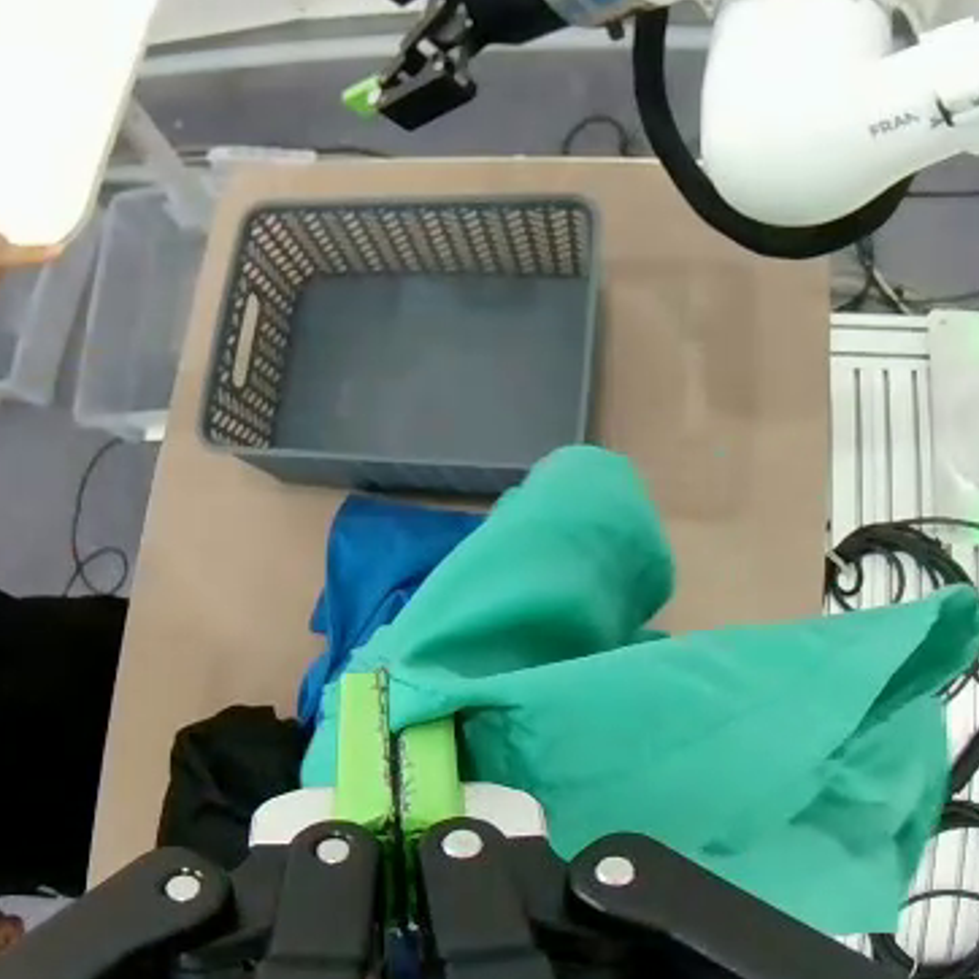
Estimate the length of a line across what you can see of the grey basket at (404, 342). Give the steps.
Physical span ≈ 32.0 cm
Opposite edges: (215, 346), (593, 346)
Span in pixels = 593 − 215 = 378 px
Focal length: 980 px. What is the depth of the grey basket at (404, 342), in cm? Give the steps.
Depth = focal length × physical span / span in pixels = 980 × 32.0 / 378 = 83.0 cm
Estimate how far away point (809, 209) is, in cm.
43.5
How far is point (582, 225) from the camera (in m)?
0.755
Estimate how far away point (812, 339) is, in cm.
78.9
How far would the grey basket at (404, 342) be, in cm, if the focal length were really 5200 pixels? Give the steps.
Depth = focal length × physical span / span in pixels = 5200 × 32.0 / 378 = 440.2 cm
